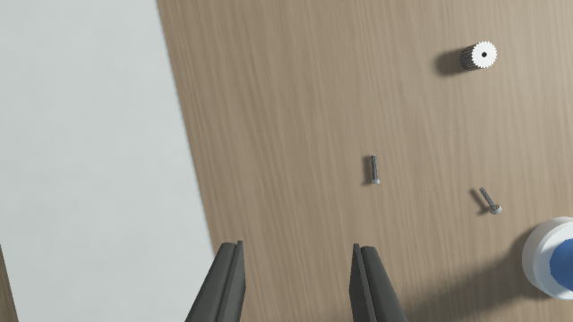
[request] Check whether the distance from the camera to the gear @ (477, 56) is below 57 centimeters.
[reply] yes
[request] Is the bolt @ (374, 171) less than 20 centimeters out from the lens?
[reply] no
[request] Next, the distance between the bolt @ (374, 171) and the gear @ (477, 56). Give it in centimetres. Tell me briefly.
[reply] About 14.9 centimeters, straight-line.
[request] what is distance of the point at (508, 320) to the camera
Give it in centimetres. Tell me briefly.
[reply] Depth: 40.6 centimeters.
[request] Let me know the depth of the point at (13, 244). Give it in centimetres. Tell me briefly.
[reply] Looks like 36.0 centimeters.
[request] Tell me if the point at (382, 133) is beyond 90 centimeters from the camera.
[reply] no
[request] please estimate depth for the point at (179, 233)
Give it in centimetres. Tell me briefly.
[reply] Estimated at 37.0 centimeters.
